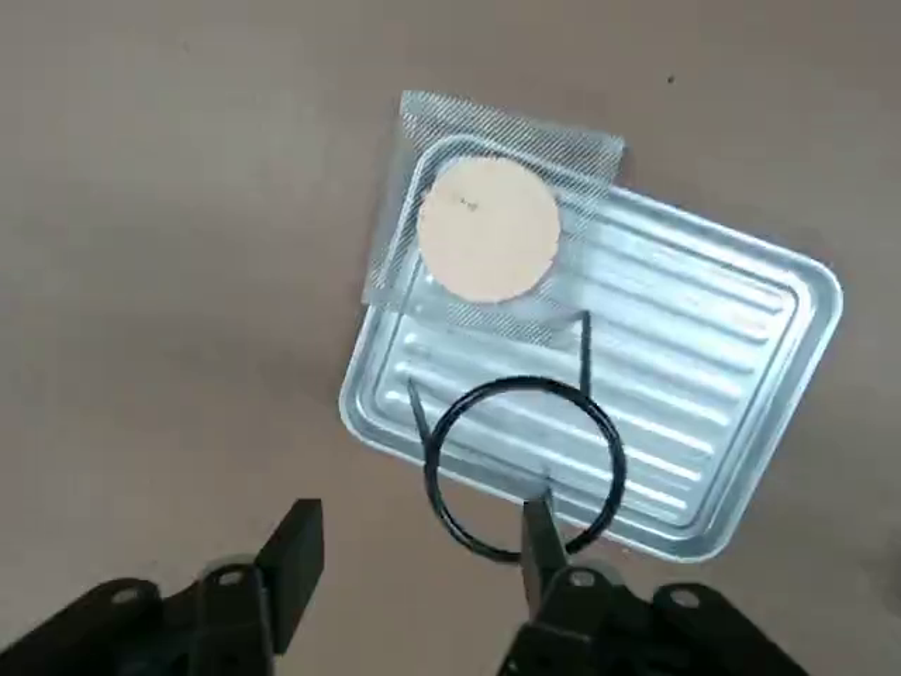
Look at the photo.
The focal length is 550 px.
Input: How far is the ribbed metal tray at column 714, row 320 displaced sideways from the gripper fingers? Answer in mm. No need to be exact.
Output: 162 to the right
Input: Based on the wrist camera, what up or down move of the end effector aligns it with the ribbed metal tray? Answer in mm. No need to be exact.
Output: 44 up
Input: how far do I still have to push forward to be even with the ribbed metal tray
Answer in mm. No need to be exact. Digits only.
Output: 179
